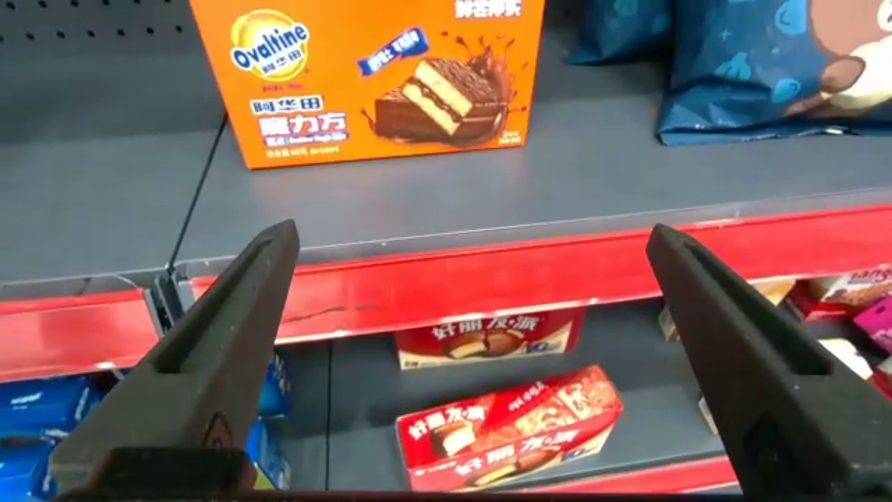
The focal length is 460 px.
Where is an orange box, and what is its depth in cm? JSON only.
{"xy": [371, 77], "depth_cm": 26.0}
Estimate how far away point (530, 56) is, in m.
0.28
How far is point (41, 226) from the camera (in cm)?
24.8
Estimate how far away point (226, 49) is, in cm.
23.1
